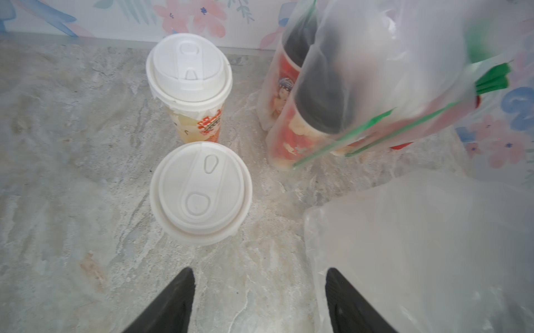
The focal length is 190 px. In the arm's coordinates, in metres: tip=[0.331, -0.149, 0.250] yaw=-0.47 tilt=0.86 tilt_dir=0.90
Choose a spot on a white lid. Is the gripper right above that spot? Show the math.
White lid: at (201, 185)
Going straight down, the gripper lands at: (231, 255)
Error right in the image: about -0.041 m
Error up in the image: about 0.058 m
Image right, in the arm's axes = (cos(yaw), sin(yaw)) = (cos(-0.47), sin(-0.47)) = (0.892, -0.453)
Image up, in the arm's axes = (-sin(yaw), cos(yaw)) = (0.453, 0.892)
Move = error right * image right + error up * image up = -0.041 * (0.892, -0.453) + 0.058 * (0.453, 0.892) = (-0.010, 0.070) m
Target = tip + move = (0.331, -0.149) + (-0.010, 0.070) = (0.321, -0.079) m
Distance to move = sqrt((-0.010)^2 + 0.070^2) = 0.071 m
Lined up (within 0.02 m)? 0.071 >= 0.02, so no
